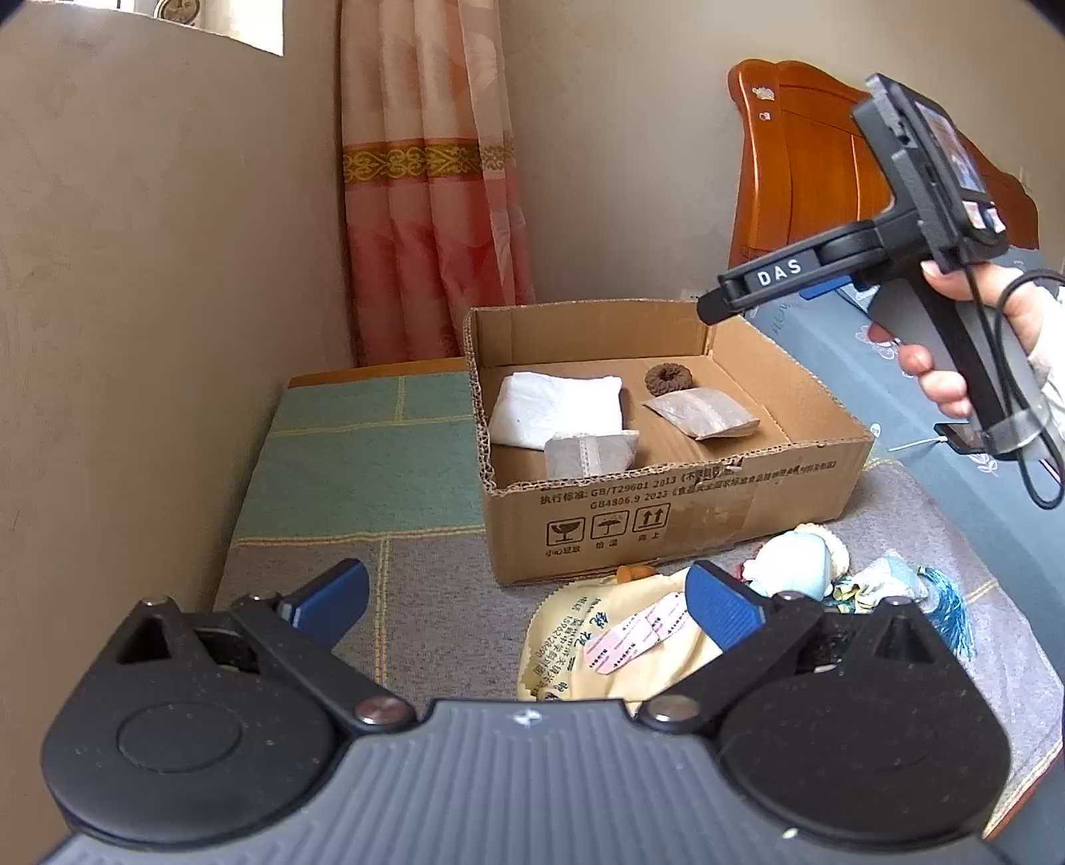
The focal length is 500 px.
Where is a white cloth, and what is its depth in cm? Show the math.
Location: (538, 406)
Edge pixels: (494, 408), (621, 415)
Size in the image = √((621 − 494)² + (415 − 408)²) = 127 px
Physical size ≈ 9.8 cm
Depth = focal length × physical size / size in the image = 500 × 9.8 / 127 = 38.6 cm
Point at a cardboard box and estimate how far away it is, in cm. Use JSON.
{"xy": [689, 497], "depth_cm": 26.5}
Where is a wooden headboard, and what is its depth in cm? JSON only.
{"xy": [811, 175], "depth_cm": 101.5}
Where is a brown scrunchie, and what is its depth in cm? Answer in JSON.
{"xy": [667, 376], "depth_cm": 44.4}
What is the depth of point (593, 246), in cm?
124.6
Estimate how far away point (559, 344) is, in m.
0.474
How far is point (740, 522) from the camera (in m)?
0.290
